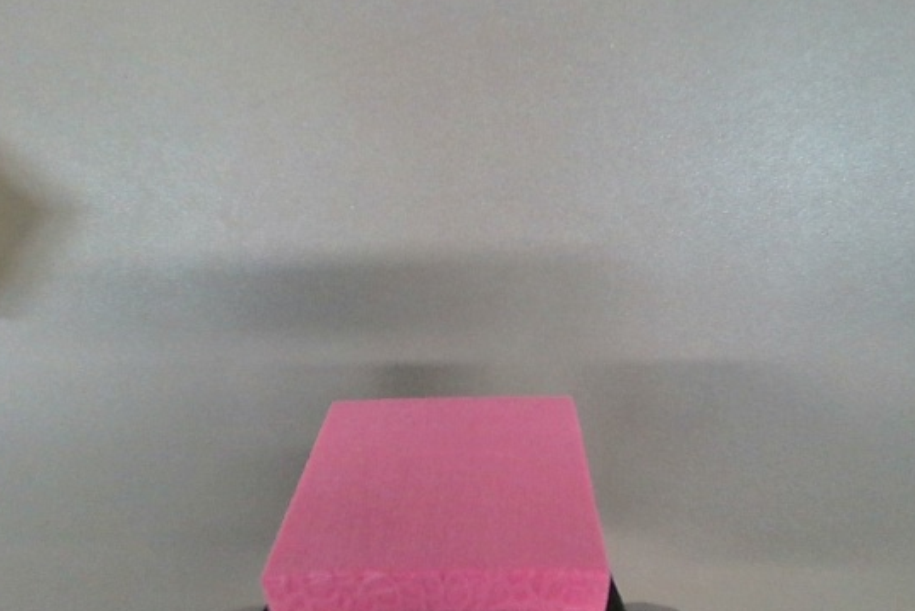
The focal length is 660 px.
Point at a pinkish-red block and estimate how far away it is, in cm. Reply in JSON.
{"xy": [436, 581], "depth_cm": 10.6}
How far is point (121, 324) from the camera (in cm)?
27.4
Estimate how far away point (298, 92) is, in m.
0.25
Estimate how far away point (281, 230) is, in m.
0.26
